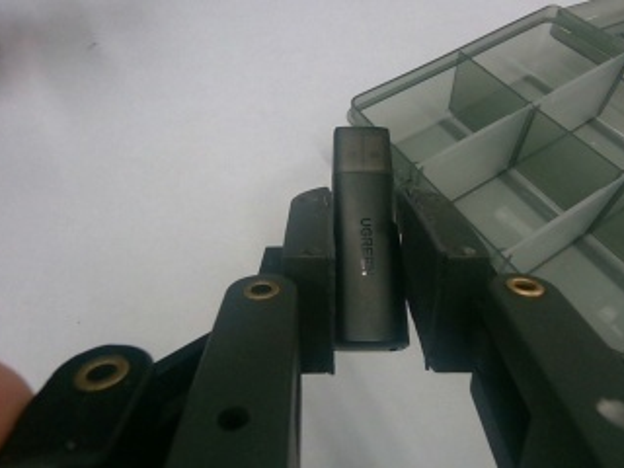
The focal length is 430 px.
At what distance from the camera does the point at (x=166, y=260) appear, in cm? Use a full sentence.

The point at (x=166, y=260) is at a depth of 20.5 cm.

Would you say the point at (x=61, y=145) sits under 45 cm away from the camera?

Yes

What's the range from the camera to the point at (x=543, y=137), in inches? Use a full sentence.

The point at (x=543, y=137) sits 7.1 in from the camera.

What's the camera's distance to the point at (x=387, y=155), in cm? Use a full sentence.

The point at (x=387, y=155) appears at a camera distance of 12.7 cm.

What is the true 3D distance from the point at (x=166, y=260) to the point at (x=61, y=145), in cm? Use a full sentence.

Measured in 3D, the distance from the point at (x=166, y=260) to the point at (x=61, y=145) is 11.4 cm.

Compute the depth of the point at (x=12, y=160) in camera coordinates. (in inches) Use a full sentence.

The distance between the lens and the point at (x=12, y=160) is 10.1 in.

